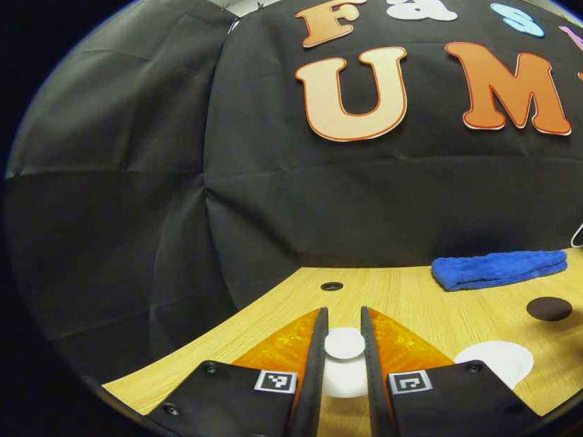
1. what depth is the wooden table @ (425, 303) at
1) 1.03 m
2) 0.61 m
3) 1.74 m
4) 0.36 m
4
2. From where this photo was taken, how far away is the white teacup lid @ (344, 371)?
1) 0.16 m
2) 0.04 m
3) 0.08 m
3
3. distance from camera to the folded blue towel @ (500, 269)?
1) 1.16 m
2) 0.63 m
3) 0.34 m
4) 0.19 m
3
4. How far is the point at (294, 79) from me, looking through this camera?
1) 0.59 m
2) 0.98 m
1
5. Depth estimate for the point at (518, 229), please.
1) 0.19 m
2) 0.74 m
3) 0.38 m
3
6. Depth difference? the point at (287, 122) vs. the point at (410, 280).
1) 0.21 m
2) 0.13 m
2
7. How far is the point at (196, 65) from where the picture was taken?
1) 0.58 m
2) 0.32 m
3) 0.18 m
1
